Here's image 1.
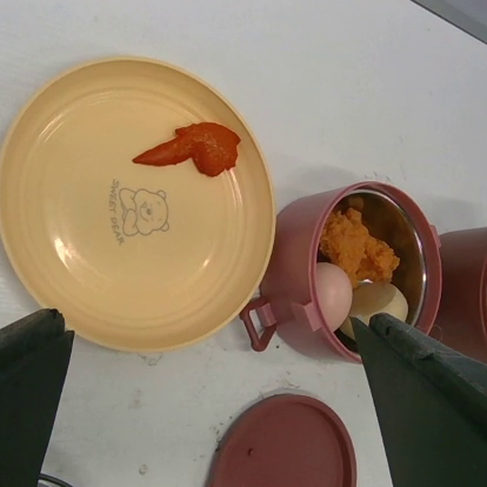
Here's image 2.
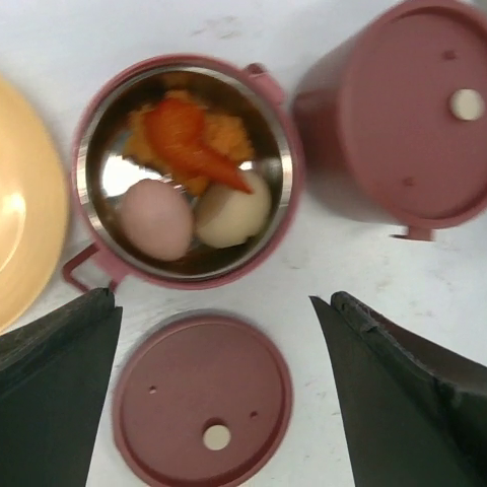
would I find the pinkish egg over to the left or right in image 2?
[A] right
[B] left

B

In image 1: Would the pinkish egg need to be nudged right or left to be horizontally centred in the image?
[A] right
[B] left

B

